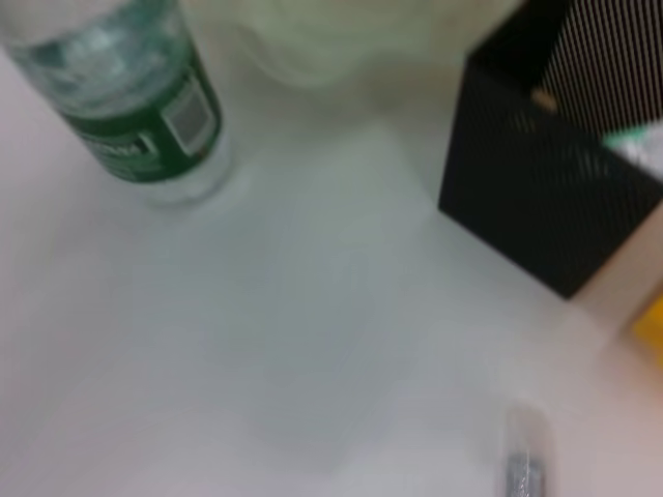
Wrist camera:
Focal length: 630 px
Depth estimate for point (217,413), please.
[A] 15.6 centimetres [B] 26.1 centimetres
B
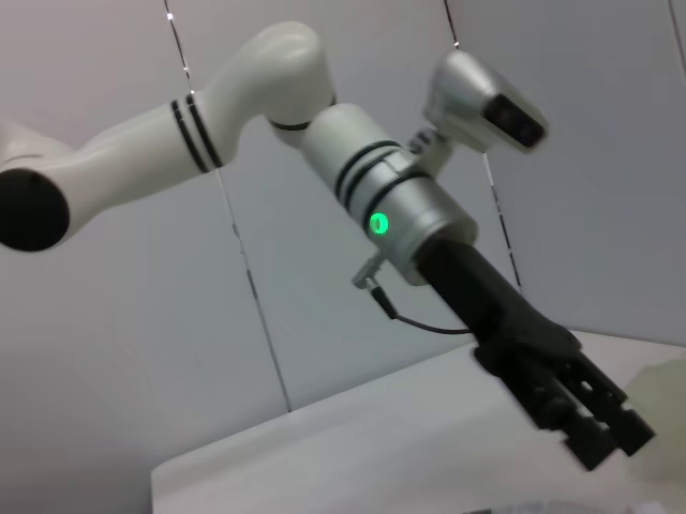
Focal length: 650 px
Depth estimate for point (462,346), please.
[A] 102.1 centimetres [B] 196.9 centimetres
A
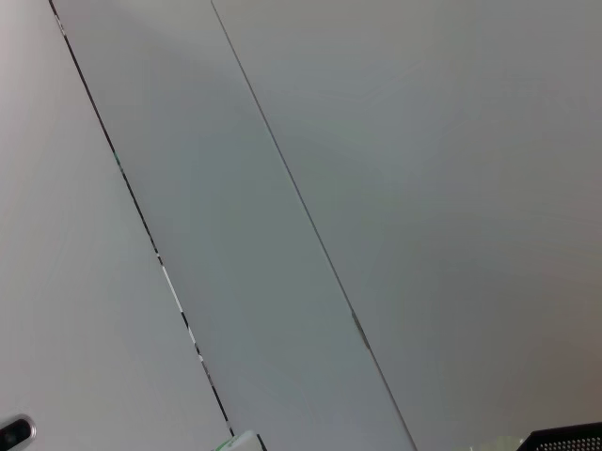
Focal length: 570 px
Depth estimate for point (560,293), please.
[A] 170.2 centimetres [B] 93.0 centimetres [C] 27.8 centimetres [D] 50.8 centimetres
D
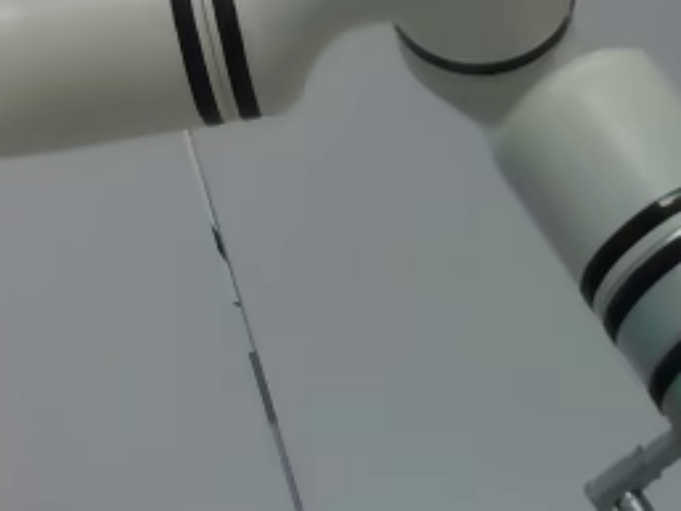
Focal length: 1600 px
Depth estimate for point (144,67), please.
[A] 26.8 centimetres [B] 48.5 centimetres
B
